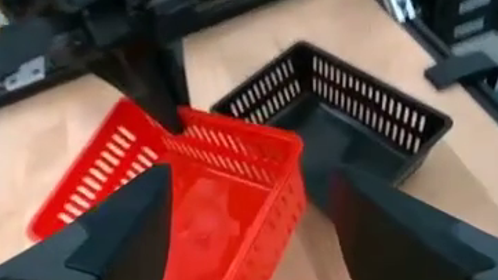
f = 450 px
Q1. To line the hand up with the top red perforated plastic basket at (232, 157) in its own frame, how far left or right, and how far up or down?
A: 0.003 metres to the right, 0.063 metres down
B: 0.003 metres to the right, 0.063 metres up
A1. A: 0.003 metres to the right, 0.063 metres down

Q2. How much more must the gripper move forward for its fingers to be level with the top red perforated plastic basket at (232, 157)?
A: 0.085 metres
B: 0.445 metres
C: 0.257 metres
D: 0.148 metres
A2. D: 0.148 metres

